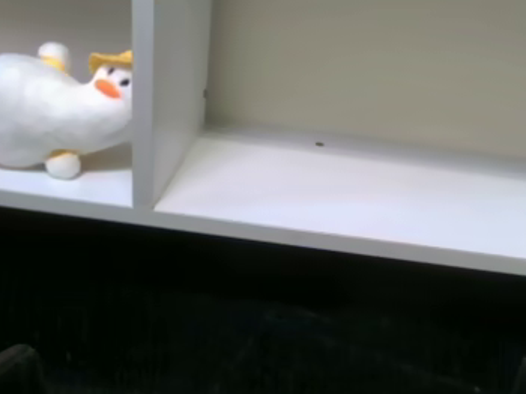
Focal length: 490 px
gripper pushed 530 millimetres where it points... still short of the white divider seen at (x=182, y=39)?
No.
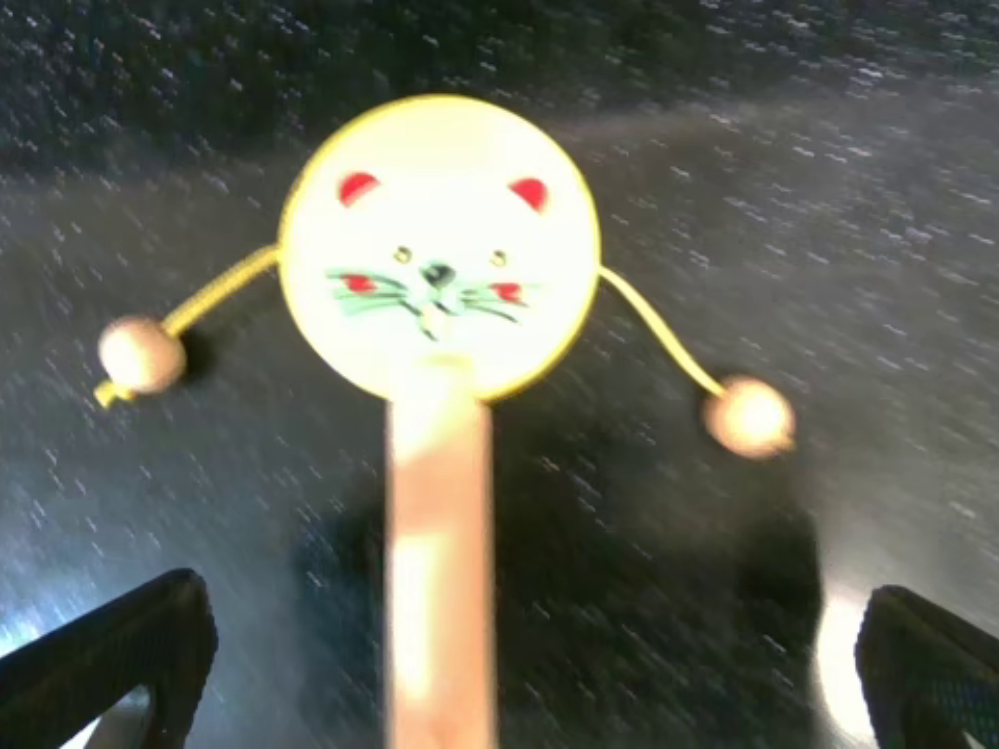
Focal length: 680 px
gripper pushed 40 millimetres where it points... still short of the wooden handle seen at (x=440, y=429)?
No.
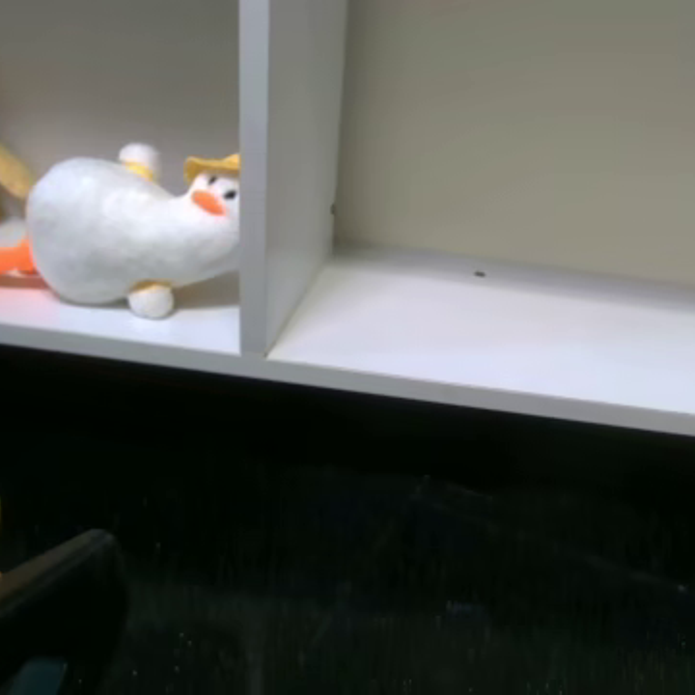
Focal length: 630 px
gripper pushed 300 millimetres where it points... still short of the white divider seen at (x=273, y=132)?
No.
